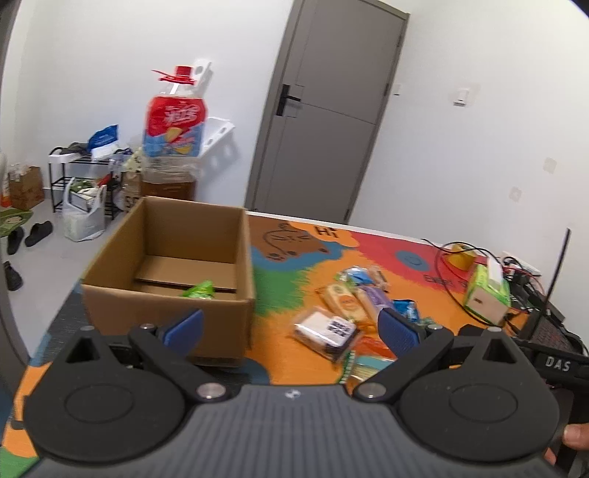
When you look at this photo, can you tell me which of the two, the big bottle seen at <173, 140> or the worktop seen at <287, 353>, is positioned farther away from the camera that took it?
Comparing the worktop seen at <287, 353> and the big bottle seen at <173, 140>, the more distant object is the big bottle.

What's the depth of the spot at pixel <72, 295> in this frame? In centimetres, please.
The z-distance from the camera to the spot at pixel <72, 295> is 27.5cm.

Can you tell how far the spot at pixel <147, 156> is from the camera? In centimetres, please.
The spot at pixel <147, 156> is at a depth of 40.7cm.

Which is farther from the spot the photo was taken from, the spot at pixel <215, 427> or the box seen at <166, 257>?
Ranking the spot at pixel <215, 427> and the box seen at <166, 257> by depth, the farther comes out as the box seen at <166, 257>.

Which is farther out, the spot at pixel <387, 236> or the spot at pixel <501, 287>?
Between the spot at pixel <501, 287> and the spot at pixel <387, 236>, the one that lies farther from the camera is the spot at pixel <387, 236>.

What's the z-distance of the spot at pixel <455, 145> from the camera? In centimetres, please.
The spot at pixel <455, 145> has a depth from the camera of 114.5cm.

